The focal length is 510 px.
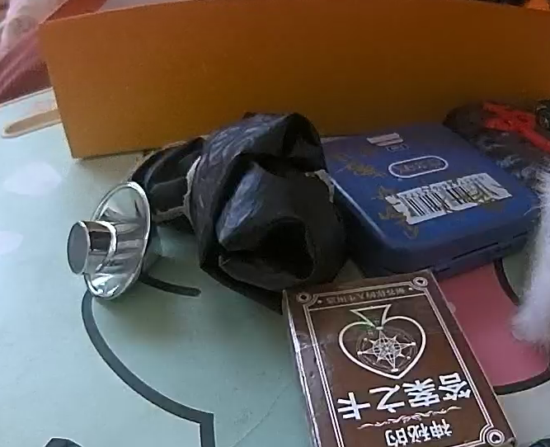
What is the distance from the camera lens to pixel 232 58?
0.198 m

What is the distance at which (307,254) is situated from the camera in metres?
0.136

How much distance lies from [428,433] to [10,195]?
0.651ft

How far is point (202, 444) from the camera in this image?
0.377 feet

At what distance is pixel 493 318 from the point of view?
0.141 metres

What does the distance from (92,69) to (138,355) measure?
12.3cm

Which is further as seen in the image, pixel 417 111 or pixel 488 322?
pixel 417 111

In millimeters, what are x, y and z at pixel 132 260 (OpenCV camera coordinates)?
(-43, 10, 151)

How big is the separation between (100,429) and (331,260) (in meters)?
0.076

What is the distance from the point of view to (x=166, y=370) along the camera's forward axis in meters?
0.133

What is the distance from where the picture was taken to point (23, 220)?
19.3 centimetres

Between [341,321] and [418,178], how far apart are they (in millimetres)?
65

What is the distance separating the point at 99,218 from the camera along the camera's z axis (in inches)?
6.00

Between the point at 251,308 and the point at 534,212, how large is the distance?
0.095 metres

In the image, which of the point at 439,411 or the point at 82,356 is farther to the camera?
the point at 82,356

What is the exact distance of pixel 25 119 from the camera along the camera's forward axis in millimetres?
270

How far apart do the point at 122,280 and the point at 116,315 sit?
0.42 inches

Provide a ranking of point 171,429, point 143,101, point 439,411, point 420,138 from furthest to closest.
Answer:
1. point 143,101
2. point 420,138
3. point 171,429
4. point 439,411

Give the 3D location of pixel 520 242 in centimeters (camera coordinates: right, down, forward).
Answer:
(8.1, 0.5, 15.7)

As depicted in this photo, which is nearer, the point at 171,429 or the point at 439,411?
the point at 439,411

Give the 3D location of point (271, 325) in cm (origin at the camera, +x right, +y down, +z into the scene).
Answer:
(-0.1, 2.9, 14.4)

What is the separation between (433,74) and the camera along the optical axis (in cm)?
20.6

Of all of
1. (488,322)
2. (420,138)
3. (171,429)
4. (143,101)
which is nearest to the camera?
(171,429)
